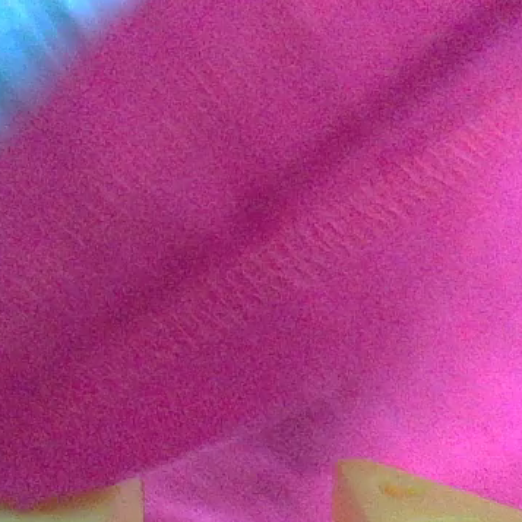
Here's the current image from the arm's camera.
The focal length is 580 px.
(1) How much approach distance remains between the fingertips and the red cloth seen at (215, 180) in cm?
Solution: 1.1
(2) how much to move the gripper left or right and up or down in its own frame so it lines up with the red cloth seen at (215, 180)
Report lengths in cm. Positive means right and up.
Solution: (-0.3, 4.9)
